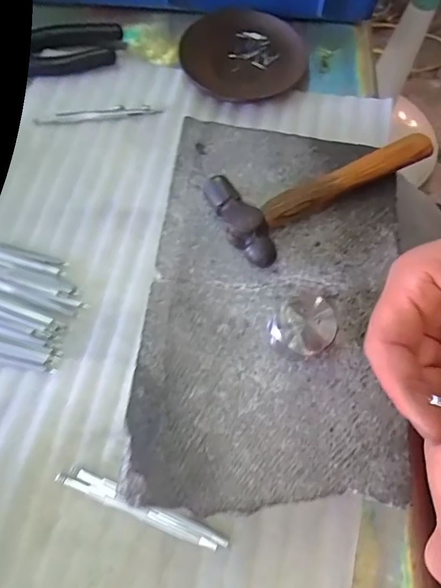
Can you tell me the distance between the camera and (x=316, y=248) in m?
0.266

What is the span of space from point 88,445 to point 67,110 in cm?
28.4

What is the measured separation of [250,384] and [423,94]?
47.25 inches

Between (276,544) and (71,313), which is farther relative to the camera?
(71,313)

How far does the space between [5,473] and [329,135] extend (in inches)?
14.74

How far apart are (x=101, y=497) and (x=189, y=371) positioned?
0.098 meters

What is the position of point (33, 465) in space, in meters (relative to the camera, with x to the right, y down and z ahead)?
(-0.117, 0.107, 0.264)

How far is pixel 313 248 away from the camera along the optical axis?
265 mm

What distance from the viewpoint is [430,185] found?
3.434 ft

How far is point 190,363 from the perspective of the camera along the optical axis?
0.771 feet

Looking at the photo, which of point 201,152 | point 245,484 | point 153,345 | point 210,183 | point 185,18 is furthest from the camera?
point 185,18

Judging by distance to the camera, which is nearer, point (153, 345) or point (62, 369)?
point (153, 345)

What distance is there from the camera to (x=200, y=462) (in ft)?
0.710

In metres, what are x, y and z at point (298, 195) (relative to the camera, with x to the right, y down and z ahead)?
(0.048, -0.061, 0.262)

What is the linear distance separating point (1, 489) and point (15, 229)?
18.2 centimetres

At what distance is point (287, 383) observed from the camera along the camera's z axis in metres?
0.233

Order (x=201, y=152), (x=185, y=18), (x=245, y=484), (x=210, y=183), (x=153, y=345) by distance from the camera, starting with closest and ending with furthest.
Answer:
(x=245, y=484) < (x=153, y=345) < (x=210, y=183) < (x=201, y=152) < (x=185, y=18)

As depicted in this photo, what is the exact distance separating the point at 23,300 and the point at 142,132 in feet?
0.583

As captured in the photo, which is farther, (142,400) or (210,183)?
(210,183)

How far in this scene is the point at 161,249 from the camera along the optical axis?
264 mm

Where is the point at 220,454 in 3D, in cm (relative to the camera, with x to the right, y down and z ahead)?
(0.0, 8.3, 21.8)

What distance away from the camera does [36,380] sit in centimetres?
28.3

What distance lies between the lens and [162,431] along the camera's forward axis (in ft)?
0.730
